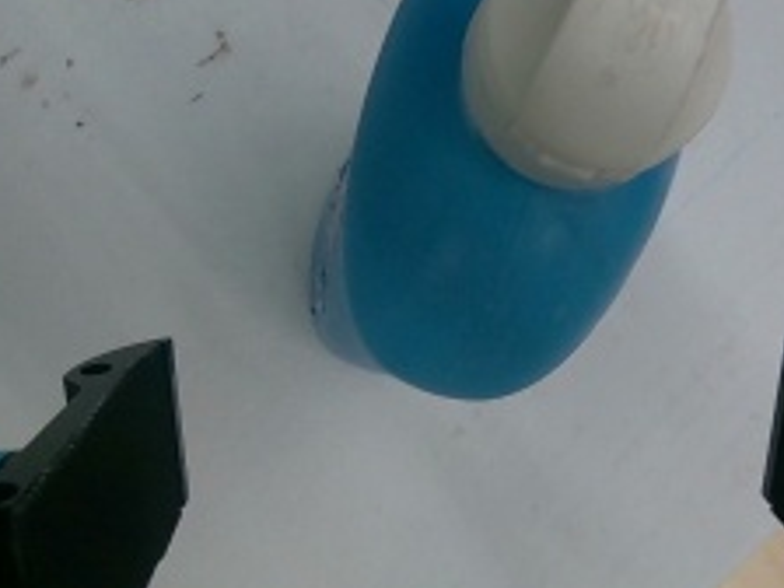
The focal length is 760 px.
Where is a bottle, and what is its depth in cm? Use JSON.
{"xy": [547, 82], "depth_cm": 9.0}
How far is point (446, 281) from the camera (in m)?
0.118
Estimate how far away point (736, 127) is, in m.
0.303
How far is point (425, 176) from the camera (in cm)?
11.3
